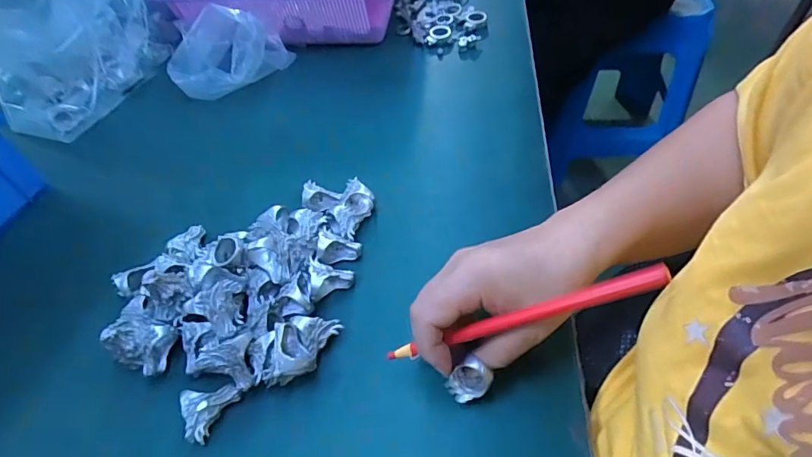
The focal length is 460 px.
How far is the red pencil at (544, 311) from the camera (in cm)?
26.5
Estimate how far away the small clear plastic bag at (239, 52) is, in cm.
52.2
